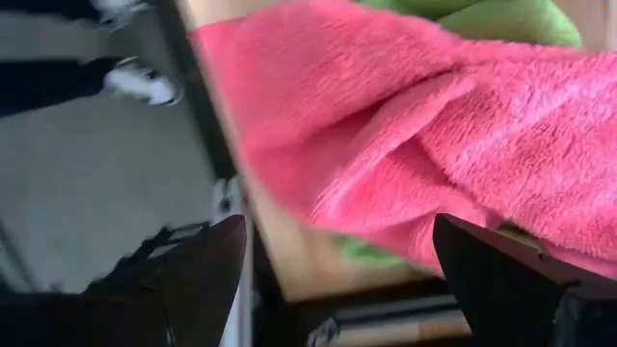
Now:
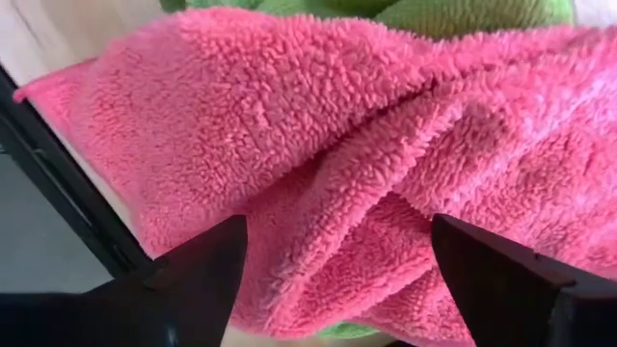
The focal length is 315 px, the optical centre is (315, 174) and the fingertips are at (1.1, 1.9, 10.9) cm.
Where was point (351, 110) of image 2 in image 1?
[404, 74]
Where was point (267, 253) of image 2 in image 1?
[325, 165]
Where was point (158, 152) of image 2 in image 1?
[272, 84]
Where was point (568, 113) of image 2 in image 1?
[551, 105]
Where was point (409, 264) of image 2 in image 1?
[421, 200]
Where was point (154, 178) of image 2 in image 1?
[265, 101]
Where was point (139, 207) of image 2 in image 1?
[246, 123]
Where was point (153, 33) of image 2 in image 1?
[292, 8]
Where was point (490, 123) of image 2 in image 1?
[491, 98]
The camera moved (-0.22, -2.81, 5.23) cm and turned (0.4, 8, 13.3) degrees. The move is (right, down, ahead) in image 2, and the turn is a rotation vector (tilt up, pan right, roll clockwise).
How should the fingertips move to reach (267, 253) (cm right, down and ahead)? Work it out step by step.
Same point in image 1: (325, 165)
Lens distortion: small
With the camera's turn undone = (325, 165) rotated by (-0.4, -8, -13.3) degrees = (279, 170)
Parallax in y = 170 - 253 = -83 px
Pixels from centre = 170 - 174 = -4 px
Depth = (focal length * move down - pixels from centre * move ahead) / parallax = (315 * (-2.81) - (-4) * 5.23) / (-83) = (-885.15 - (-20.92)) / (-83) = -864.23 / (-83) = 10.4 cm
Right of the camera = (x - centre x) * depth / focal length = (267 - 315) * 10.4 / 315 = -1.6 cm
Down from the camera = (y - centre y) * depth / focal length = (253 - 174) * 10.4 / 315 = 2.6 cm
Offset = (right, down, depth) - fingertips = (-1.6, 2.6, 10.4) - (1.1, 1.9, 10.9) = (-2.7, 0.7, -0.5) cm
Between the fingers? maybe
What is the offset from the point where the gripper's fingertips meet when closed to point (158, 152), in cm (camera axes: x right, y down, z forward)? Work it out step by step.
Same point in image 1: (272, 84)
Lens distortion: small
With the camera's turn undone = (272, 84) rotated by (-0.4, -8, -13.3) degrees = (206, 101)
Parallax in y = 101 - 152 = -51 px
Pixels from centre = 101 - 174 = -73 px
Depth = (focal length * move down - pixels from centre * move ahead) / parallax = (315 * (-2.81) - (-73) * 5.23) / (-51) = (-885.15 - (-381.79)) / (-51) = -503.36 / (-51) = 9.9 cm
Right of the camera = (x - centre x) * depth / focal length = (158 - 315) * 9.9 / 315 = -4.9 cm
Down from the camera = (y - centre y) * depth / focal length = (152 - 174) * 9.9 / 315 = -0.7 cm
Offset = (right, down, depth) - fingertips = (-4.9, -0.7, 9.9) - (1.1, 1.9, 10.9) = (-6.0, -2.6, -1.0) cm
Between the fingers? no
